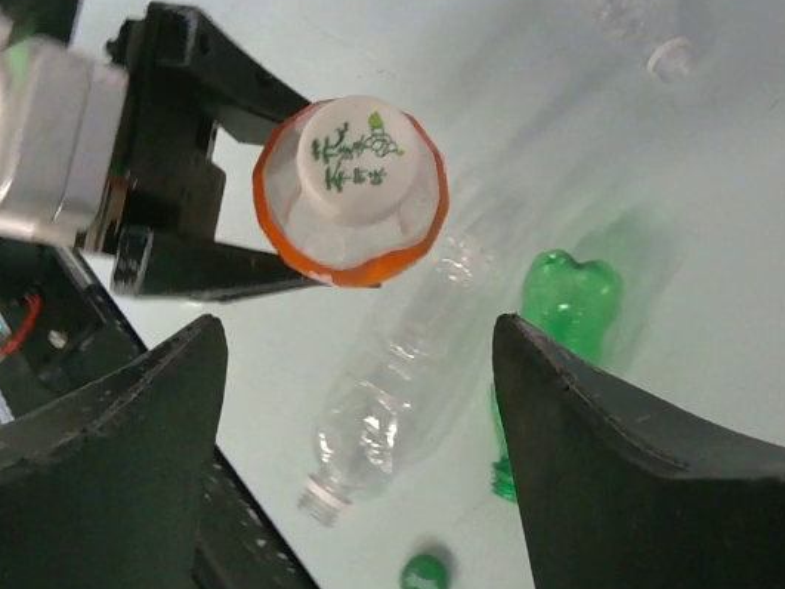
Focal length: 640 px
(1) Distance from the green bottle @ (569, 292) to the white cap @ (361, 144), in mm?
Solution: About 282 mm, straight-line.
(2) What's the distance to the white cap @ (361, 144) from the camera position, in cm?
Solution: It's 14.9 cm away.
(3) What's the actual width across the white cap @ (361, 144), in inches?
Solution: Around 1.1 in across.
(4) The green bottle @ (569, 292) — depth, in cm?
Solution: Its depth is about 39.4 cm.
